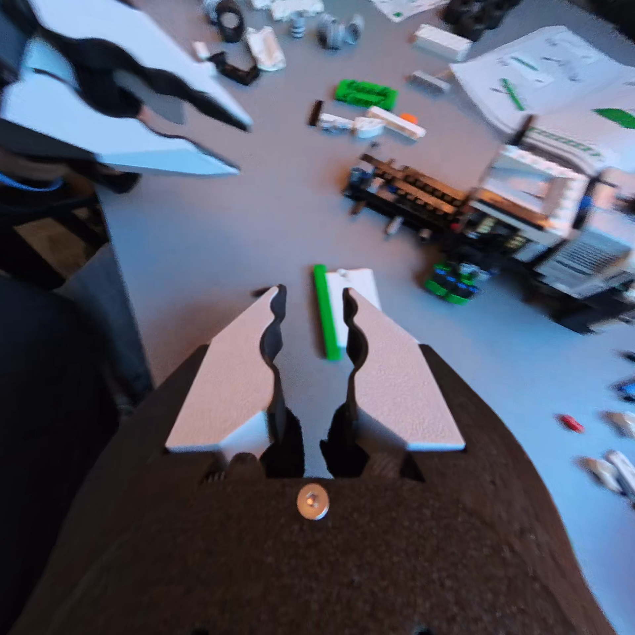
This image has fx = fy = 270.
camera range to the point at [257, 170]	9.1 inches
3D distance between the point at [544, 13] and the point at [78, 130]	20.0 inches
camera-to-point at [590, 546] distance	5.8 inches
camera range to the point at [68, 346]	9.3 inches
range to the point at [303, 170]	9.1 inches
the point at [78, 130] z distance from camera	5.1 inches
distant one of the point at [408, 623], the point at [544, 13]	the point at [544, 13]
